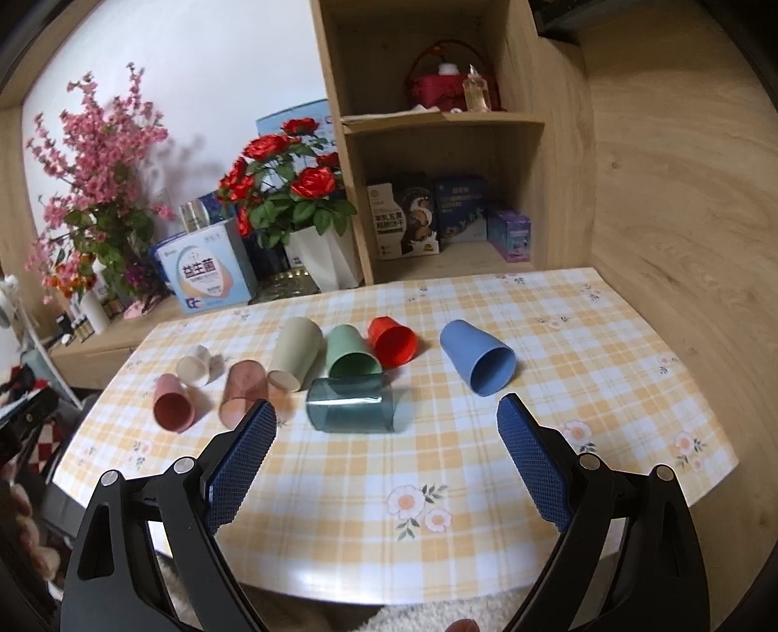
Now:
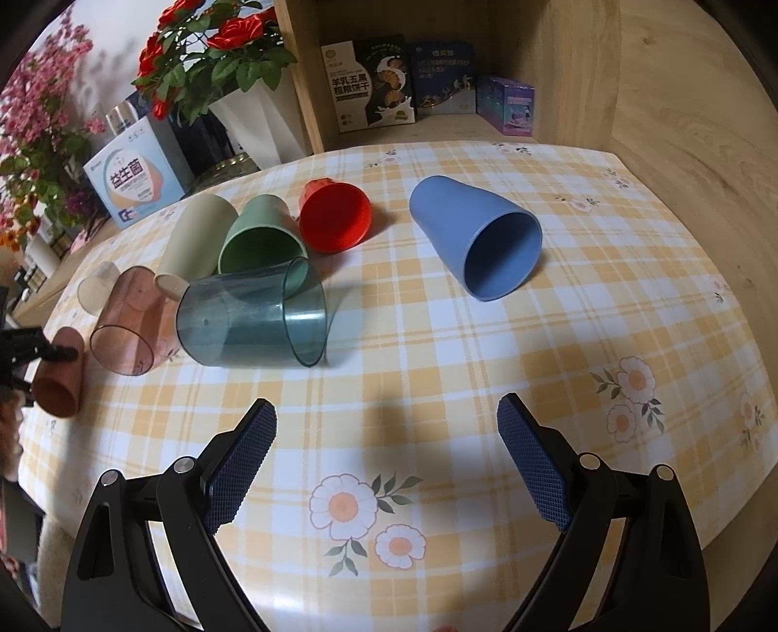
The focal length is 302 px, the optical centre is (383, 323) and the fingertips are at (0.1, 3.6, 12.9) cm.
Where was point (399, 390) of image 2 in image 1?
[436, 443]
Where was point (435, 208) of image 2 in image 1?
[455, 342]
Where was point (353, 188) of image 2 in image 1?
[406, 328]
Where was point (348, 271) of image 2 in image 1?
[403, 379]
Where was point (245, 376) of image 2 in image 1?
[342, 437]
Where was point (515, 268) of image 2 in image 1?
[501, 377]
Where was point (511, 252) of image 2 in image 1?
[499, 367]
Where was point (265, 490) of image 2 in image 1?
[359, 497]
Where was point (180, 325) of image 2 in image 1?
[312, 409]
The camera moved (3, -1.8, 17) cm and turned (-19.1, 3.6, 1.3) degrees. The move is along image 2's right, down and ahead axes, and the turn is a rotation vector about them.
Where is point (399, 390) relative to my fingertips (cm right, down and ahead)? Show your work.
Match in image 1: (436, 443)
Lens distortion: too large to triangulate
Estimated depth ~ 18.4 cm
Right of the camera = (x - centre x) * depth / focal length = (399 - 383) * 18.4 / 302 = 1.0 cm
Down from the camera = (y - centre y) * depth / focal length = (390 - 323) * 18.4 / 302 = 4.1 cm
From the fingertips = (right, down, depth) - fingertips = (1.0, 4.1, 18.4) - (0.1, 3.6, 12.9) = (0.9, 0.5, 5.5) cm
Between the fingers? no
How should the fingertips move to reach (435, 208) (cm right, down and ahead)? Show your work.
Match in image 1: (455, 342)
Lens distortion: too large to triangulate
Estimated depth ~ 21.2 cm
Right of the camera ~ 3.9 cm
Down from the camera ~ -8.6 cm
From the fingertips = (right, down, depth) - fingertips = (3.9, -8.6, 21.2) - (0.1, 3.6, 12.9) = (3.8, -12.2, 8.3) cm
Between the fingers? no
